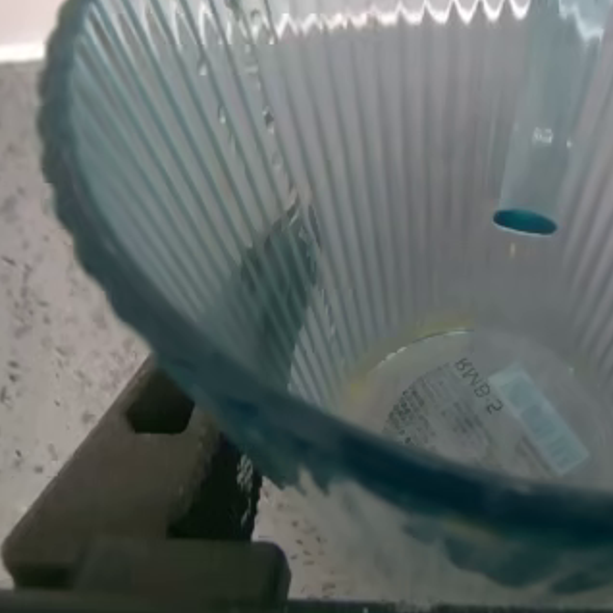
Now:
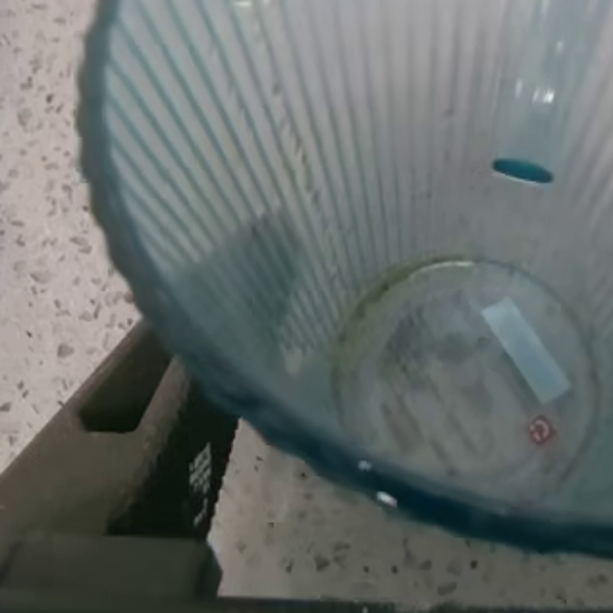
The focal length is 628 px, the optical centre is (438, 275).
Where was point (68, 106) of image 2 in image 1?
hidden
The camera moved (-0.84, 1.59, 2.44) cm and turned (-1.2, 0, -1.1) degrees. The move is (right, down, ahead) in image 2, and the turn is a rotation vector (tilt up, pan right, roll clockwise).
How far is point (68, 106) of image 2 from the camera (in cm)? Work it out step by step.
Same point in image 1: hidden, so can't triangulate
Depth ≈ 18.0 cm
